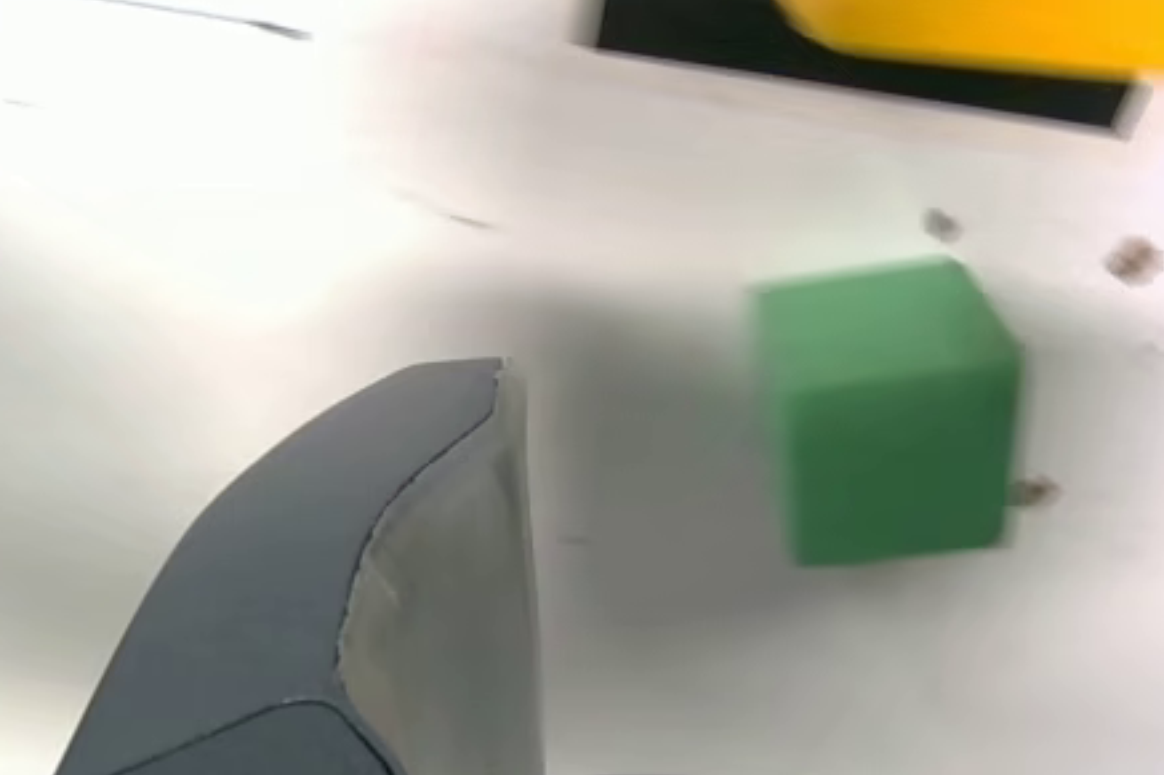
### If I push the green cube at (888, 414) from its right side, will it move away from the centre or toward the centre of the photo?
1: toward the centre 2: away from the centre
1: toward the centre

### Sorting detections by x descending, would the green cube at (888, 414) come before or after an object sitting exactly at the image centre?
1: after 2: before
2: before

